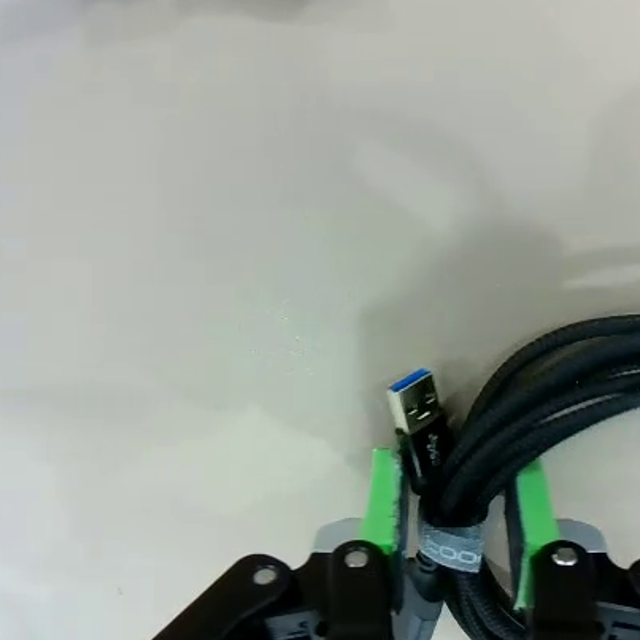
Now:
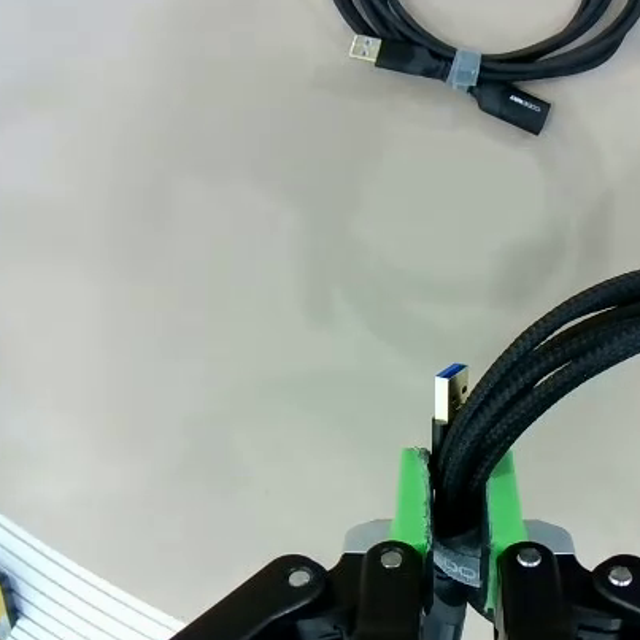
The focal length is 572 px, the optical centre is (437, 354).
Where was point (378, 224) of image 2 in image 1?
[107, 227]
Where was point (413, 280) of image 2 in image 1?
[178, 305]
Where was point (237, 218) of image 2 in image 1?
out of view
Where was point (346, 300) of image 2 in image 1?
[104, 354]
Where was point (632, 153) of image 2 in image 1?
out of view
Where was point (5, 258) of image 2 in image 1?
out of view
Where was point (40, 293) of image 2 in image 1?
out of view
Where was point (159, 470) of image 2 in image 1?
[18, 570]
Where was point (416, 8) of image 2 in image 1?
out of view
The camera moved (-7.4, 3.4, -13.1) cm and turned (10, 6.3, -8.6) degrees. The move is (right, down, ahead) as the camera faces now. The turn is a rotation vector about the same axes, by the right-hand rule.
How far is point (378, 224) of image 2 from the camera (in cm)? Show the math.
Match in image 1: (107, 227)
Lens distortion: too large to triangulate
Depth ≈ 26.2 cm
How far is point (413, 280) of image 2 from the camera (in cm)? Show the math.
Match in image 1: (178, 305)
Lens distortion: too large to triangulate
Depth ≈ 26.7 cm
